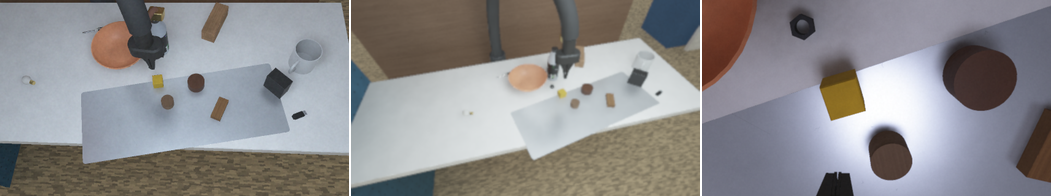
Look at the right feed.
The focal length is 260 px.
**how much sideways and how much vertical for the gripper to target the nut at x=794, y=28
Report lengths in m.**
0.044m to the left and 0.069m up

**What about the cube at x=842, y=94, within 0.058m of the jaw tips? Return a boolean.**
False

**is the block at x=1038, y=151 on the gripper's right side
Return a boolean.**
True

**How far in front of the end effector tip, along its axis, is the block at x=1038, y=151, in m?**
About 0.110m

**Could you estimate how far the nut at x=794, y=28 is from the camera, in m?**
About 0.225m

